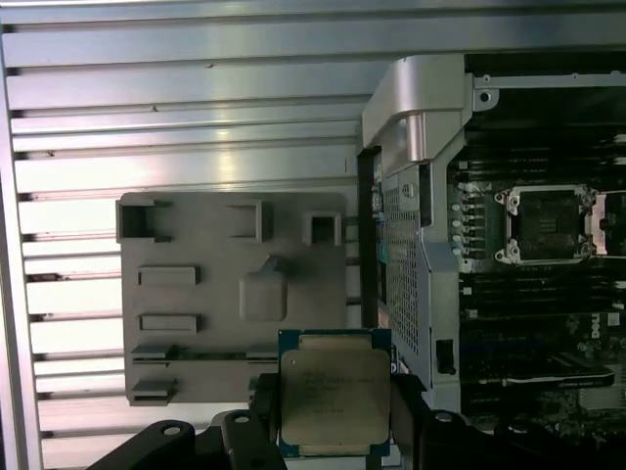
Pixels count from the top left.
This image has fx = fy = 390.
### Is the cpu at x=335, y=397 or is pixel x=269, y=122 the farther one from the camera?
pixel x=269, y=122

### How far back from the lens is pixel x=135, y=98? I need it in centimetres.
37.2 centimetres

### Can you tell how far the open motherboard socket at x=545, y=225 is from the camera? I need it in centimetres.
36.8 centimetres

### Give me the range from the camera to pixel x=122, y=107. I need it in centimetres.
37.3 centimetres

